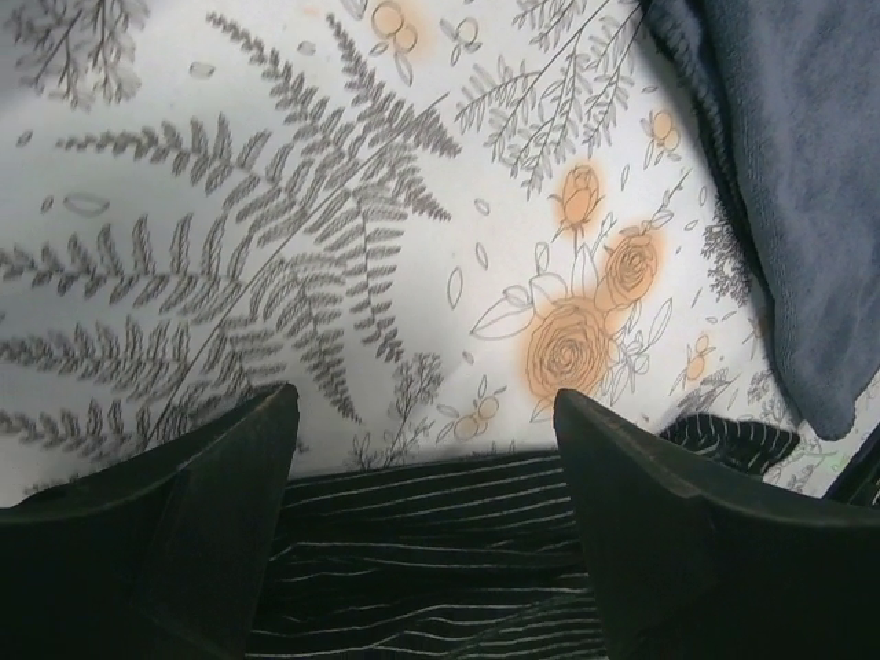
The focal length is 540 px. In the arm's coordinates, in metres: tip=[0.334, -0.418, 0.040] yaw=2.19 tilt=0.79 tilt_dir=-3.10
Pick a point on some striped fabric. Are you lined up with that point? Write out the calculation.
Striped fabric: at (442, 560)
Where the gripper would land if lowered straight down: (392, 379)
Error right in the picture ≈ 0.018 m
Error up in the picture ≈ -0.070 m
Picture right, in the arm's axes = (cos(yaw), sin(yaw)) = (cos(2.19), sin(2.19)) = (-0.580, 0.814)
Picture up, in the arm's axes = (-sin(yaw), cos(yaw)) = (-0.814, -0.580)
Move = error right * picture right + error up * picture up = 0.018 * (-0.580, 0.814) + (-0.070) * (-0.814, -0.580) = (0.047, 0.055) m
Goal = tip + move = (0.334, -0.418) + (0.047, 0.055) = (0.381, -0.363) m
Length of the move = sqrt(0.047^2 + 0.055^2) = 0.072 m
Lined up (within 0.02 m)? 0.072 >= 0.02, so no
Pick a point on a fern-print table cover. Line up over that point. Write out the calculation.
Fern-print table cover: at (432, 213)
Where the gripper would land if lowered straight down: (392, 379)
Error right in the picture ≈ 0.012 m
Error up in the picture ≈ 0.049 m
Picture right, in the arm's axes = (cos(yaw), sin(yaw)) = (cos(2.19), sin(2.19)) = (-0.580, 0.814)
Picture up, in the arm's axes = (-sin(yaw), cos(yaw)) = (-0.814, -0.580)
Move = error right * picture right + error up * picture up = 0.012 * (-0.580, 0.814) + 0.049 * (-0.814, -0.580) = (-0.047, -0.019) m
Goal = tip + move = (0.334, -0.418) + (-0.047, -0.019) = (0.287, -0.437) m
Length of the move = sqrt((-0.047)^2 + (-0.019)^2) = 0.051 m
Lined up to begin with (within 0.02 m)? 0.051 >= 0.02, so no
